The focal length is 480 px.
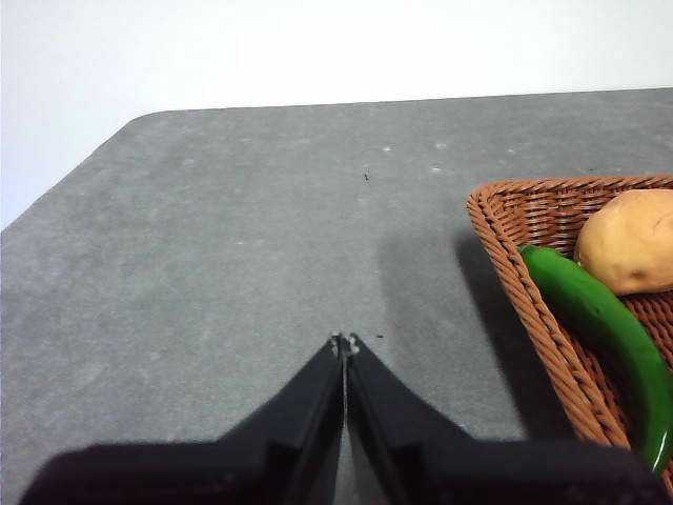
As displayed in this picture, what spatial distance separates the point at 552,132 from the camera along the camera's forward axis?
60.6cm

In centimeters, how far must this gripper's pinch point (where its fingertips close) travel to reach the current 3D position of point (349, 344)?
1.1

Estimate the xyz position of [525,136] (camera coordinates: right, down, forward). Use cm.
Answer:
(22.6, -14.6, 59.9)

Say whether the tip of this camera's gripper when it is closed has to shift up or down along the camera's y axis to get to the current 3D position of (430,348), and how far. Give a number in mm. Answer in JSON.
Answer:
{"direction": "down", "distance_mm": 33}

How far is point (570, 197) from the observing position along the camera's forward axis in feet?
1.12

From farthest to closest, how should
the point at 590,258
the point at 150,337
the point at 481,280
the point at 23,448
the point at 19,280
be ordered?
the point at 19,280 > the point at 481,280 > the point at 150,337 > the point at 590,258 > the point at 23,448

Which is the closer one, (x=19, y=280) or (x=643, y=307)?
(x=643, y=307)

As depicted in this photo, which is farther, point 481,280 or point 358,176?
point 358,176

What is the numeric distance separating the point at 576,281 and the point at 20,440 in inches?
12.58

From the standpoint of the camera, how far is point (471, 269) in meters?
0.37

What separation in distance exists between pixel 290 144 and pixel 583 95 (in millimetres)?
460

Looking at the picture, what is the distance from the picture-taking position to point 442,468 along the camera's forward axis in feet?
0.17

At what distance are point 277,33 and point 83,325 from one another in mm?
526

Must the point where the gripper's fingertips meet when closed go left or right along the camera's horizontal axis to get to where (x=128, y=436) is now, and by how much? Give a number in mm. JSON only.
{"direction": "left", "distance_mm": 114}

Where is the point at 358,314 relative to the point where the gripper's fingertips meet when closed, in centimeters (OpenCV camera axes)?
(0.9, 1.5, 19.7)

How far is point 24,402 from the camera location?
10.90 inches

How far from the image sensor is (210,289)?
36.0cm

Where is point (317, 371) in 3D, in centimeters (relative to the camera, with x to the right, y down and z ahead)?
(-0.6, 2.6, 10.5)

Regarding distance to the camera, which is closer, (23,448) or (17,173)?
(23,448)

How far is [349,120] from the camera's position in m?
0.68

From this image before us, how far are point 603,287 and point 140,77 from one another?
27.53 inches

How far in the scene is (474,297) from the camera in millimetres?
339

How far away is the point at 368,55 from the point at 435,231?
0.41 meters

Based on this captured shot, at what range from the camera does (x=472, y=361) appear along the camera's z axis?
0.29 m

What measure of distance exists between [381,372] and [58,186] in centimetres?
54.2

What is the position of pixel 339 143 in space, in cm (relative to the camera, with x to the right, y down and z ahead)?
(-0.7, -13.9, 60.4)

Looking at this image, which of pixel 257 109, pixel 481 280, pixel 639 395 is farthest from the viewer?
pixel 257 109
